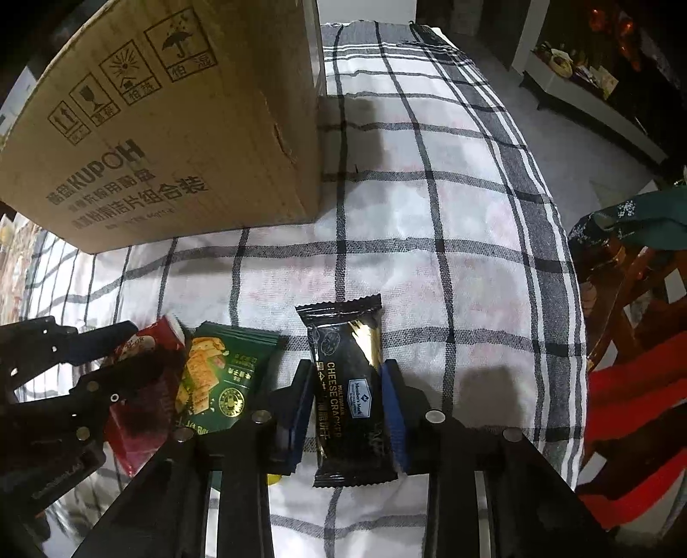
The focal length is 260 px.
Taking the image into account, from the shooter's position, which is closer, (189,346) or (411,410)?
(411,410)

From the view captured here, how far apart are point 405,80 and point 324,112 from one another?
4.02 inches

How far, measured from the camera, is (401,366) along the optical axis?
0.128m

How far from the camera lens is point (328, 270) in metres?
0.144

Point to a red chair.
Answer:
(636, 412)

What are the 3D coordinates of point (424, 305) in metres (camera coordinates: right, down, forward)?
(0.040, 0.005, 0.135)

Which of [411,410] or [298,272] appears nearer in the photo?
[411,410]

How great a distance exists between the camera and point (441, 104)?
0.595 ft

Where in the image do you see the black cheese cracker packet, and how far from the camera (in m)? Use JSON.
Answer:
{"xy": [350, 395], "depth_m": 0.117}

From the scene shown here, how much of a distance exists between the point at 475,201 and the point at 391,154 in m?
0.065

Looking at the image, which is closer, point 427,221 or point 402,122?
point 427,221

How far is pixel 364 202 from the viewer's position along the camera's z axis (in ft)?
0.506

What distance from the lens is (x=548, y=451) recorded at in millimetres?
104

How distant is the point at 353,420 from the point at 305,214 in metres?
0.110

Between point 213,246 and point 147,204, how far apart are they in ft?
0.177

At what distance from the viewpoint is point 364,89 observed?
0.192 metres

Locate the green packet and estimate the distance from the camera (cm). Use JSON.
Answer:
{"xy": [218, 382], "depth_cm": 11.1}

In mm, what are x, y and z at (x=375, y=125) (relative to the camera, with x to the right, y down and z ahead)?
(22, -133, 175)

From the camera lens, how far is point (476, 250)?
5.57 inches

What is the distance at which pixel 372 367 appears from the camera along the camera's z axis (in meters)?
0.120
